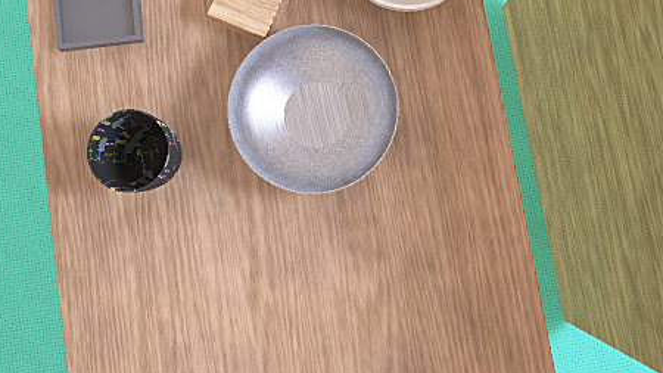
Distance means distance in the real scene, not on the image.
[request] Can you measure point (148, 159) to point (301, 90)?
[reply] 0.213 meters
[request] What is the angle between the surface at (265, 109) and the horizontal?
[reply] 27°
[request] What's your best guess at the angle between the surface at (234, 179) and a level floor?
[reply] 0°
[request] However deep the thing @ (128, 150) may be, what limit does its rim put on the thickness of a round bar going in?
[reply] 0.088 meters
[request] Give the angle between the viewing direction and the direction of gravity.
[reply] 3°
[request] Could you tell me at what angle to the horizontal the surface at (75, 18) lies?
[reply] 0°
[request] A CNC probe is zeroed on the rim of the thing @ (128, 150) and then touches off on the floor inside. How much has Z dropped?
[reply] 0.110 meters
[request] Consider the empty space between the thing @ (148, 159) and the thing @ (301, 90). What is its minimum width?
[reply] 0.062 meters
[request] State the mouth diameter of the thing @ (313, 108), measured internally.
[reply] 0.201 meters
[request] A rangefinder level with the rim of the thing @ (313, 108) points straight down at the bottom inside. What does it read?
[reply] 0.063 meters
